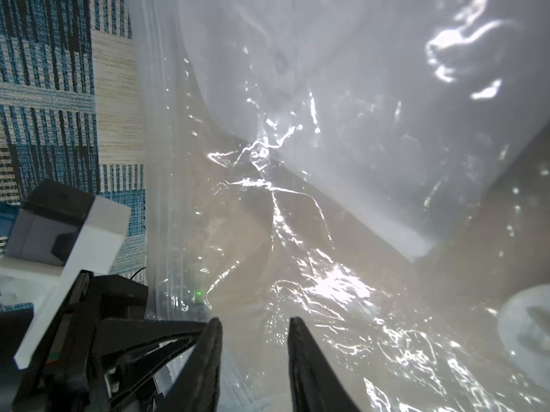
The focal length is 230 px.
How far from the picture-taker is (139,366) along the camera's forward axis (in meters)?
0.161

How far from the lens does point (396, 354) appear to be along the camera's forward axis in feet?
0.547

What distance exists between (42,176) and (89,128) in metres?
0.137

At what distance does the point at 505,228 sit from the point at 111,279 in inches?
9.72

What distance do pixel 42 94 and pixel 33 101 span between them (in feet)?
0.061

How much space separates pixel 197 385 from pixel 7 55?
0.585 meters

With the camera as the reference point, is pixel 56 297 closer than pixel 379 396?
Yes

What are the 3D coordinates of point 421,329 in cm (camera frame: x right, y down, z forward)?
(9.0, 7.2, 15.4)

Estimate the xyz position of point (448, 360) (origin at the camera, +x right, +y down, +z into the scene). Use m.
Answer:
(0.101, 0.085, 0.147)

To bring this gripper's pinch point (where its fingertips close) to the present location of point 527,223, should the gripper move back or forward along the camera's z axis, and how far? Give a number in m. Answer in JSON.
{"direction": "forward", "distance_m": 0.020}

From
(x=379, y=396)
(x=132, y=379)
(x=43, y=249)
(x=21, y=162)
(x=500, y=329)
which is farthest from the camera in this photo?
(x=21, y=162)

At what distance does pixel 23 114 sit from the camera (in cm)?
38.6

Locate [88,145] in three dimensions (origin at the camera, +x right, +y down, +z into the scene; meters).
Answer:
(-0.417, -0.126, 0.476)

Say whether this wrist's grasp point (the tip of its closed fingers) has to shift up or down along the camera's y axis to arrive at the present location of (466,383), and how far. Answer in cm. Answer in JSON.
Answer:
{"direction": "down", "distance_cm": 4.3}

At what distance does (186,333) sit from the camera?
16.7 centimetres

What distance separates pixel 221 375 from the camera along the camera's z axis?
359mm

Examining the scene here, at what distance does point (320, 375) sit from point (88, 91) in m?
0.599

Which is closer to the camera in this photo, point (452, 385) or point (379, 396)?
point (452, 385)

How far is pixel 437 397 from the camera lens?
0.497 feet

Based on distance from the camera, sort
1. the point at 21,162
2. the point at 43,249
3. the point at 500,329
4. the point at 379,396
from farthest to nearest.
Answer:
the point at 21,162 > the point at 379,396 > the point at 500,329 > the point at 43,249

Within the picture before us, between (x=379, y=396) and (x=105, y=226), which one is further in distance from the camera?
(x=379, y=396)

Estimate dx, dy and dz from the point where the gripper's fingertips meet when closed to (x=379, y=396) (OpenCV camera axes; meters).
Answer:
(0.085, 0.082, 0.085)

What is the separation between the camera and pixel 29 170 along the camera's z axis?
427 mm

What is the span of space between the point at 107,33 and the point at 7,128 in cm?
24.9

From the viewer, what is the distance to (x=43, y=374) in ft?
0.381

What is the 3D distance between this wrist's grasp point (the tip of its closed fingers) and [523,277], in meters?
0.129

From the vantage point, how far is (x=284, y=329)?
24.0cm
